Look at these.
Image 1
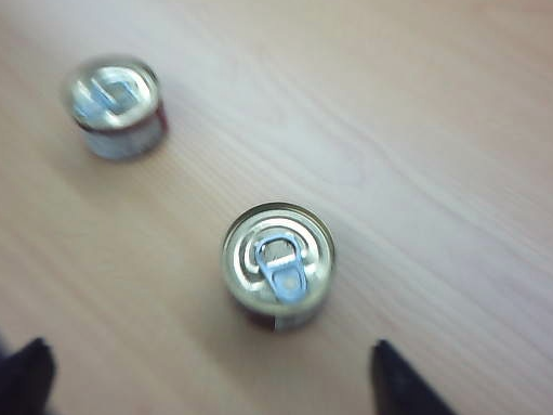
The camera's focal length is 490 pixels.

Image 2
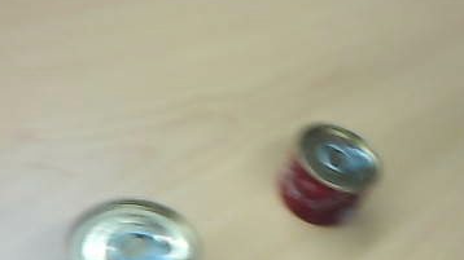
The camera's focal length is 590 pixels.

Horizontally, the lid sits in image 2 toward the right.
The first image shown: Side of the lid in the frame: left.
